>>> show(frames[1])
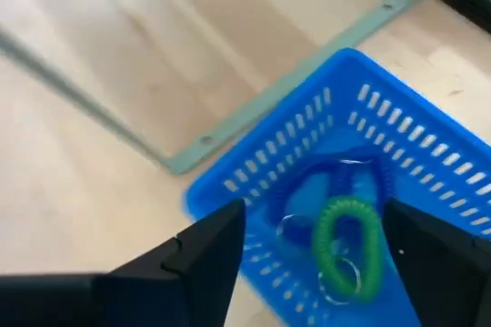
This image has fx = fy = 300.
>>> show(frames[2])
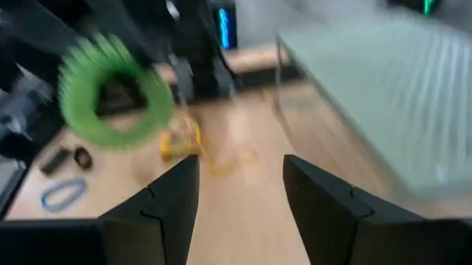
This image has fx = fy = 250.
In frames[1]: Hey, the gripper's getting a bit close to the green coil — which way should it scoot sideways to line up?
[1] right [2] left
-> [1]
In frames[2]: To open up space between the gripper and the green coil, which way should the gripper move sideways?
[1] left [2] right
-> [2]
